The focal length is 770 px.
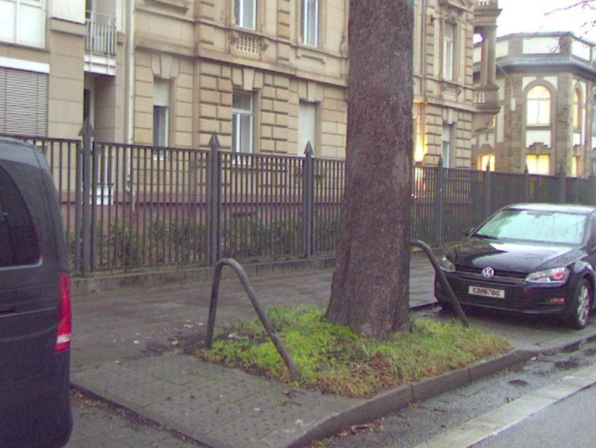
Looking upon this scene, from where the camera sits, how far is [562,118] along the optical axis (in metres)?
42.8

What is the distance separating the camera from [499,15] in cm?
3313

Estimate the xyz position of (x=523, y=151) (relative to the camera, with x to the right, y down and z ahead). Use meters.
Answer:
(11.45, -3.66, 42.91)

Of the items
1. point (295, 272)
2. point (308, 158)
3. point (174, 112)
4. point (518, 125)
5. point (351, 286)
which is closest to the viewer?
point (351, 286)

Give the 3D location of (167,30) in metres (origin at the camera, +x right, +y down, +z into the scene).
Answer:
(-3.28, -4.68, 18.99)

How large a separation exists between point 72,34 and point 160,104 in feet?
11.5

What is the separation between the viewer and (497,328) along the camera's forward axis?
30.8ft

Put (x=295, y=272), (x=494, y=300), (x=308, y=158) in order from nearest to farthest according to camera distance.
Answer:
(x=494, y=300) < (x=295, y=272) < (x=308, y=158)

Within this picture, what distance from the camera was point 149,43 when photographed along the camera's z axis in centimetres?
1831

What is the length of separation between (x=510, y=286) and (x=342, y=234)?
319cm

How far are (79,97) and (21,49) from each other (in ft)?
15.2

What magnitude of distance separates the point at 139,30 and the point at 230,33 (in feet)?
10.5

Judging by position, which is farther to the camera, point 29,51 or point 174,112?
point 174,112

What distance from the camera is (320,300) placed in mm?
8871

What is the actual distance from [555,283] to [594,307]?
1329mm

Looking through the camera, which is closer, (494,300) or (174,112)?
(494,300)

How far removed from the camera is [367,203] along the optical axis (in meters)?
7.28

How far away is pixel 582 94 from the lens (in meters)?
44.8

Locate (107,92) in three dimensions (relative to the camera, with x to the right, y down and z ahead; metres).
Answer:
(-4.52, -2.99, 17.84)

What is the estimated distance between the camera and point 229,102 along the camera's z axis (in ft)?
68.1

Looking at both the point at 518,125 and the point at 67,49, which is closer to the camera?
the point at 67,49

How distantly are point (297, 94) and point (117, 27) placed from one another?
7.16 meters

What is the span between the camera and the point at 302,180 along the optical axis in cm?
1392
